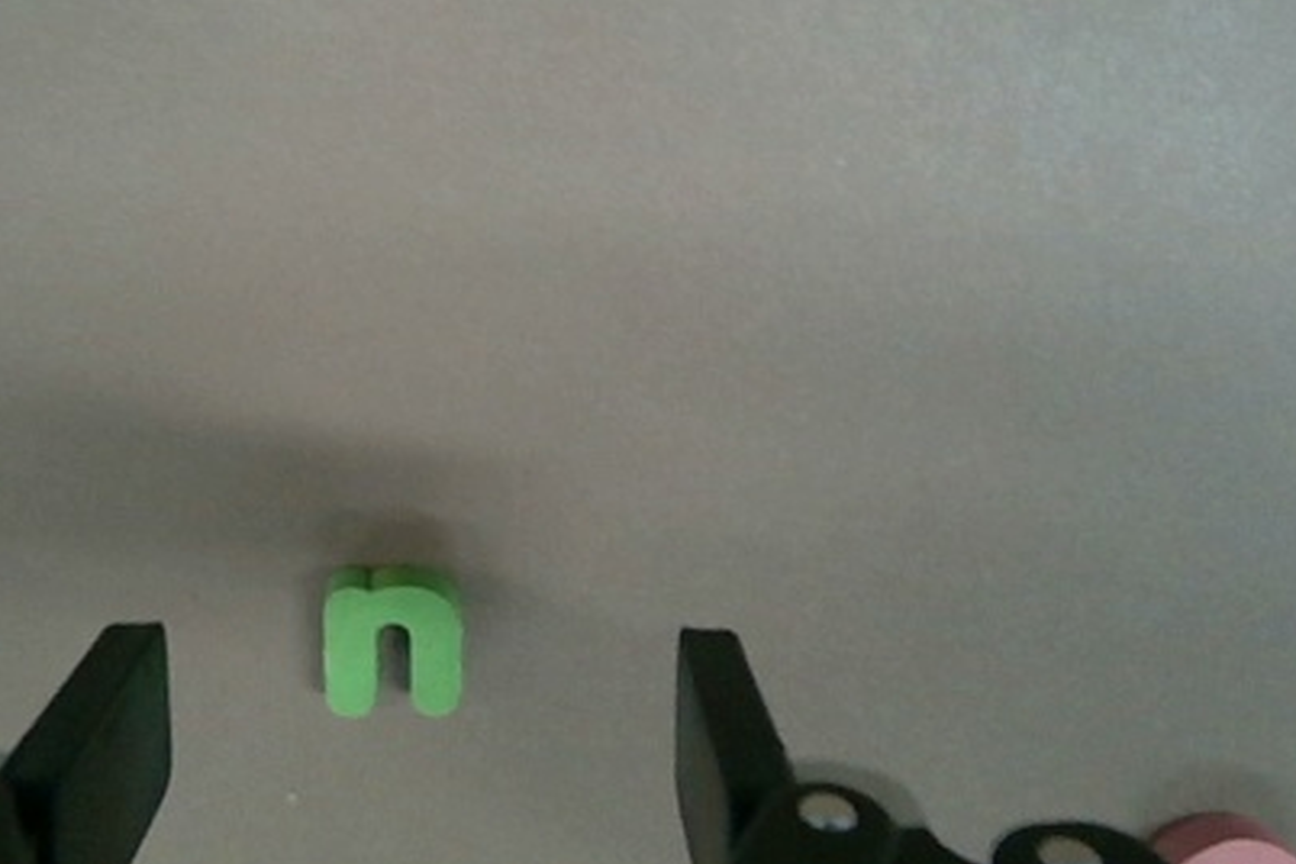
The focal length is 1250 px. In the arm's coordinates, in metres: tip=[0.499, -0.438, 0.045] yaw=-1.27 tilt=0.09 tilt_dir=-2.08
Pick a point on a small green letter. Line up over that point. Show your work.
Small green letter: pixel (394, 639)
Spot straight below the gripper: (419, 592)
Gap right in the image ≈ -0.005 m
Gap up in the image ≈ -0.012 m
Image right, in the arm's axes = (cos(yaw), sin(yaw)) = (cos(-1.27), sin(-1.27)) = (0.296, -0.955)
Image up, in the arm's axes = (-sin(yaw), cos(yaw)) = (0.955, 0.296)
Move = gap right × image right + gap up × image up = -0.005 × (0.296, -0.955) + (-0.012) × (0.955, 0.296) = (-0.013, 0.001) m
Target = tip + move = (0.499, -0.438) + (-0.013, 0.001) = (0.486, -0.437) m
Length of the move = √((-0.013)² + 0.001²) = 0.013 m
Lined up to begin with (within 0.02 m)? 0.013 < 0.02, so yes
